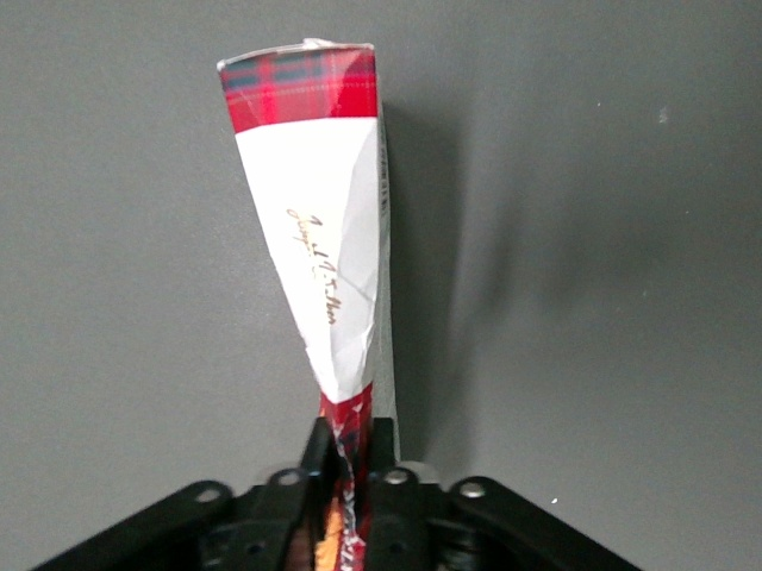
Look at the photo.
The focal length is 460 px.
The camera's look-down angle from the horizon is 76 degrees.
